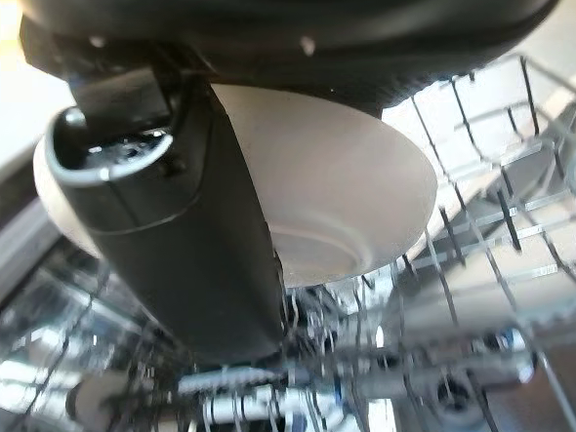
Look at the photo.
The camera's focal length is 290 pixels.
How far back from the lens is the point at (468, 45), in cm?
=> About 5.3 cm.
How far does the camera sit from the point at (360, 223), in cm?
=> About 10.6 cm.
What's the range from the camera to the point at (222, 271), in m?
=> About 0.067 m.
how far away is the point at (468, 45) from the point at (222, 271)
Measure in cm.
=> About 6.4 cm.
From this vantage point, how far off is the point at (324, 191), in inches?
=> About 3.6 in.
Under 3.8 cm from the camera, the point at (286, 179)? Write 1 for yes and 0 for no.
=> 0
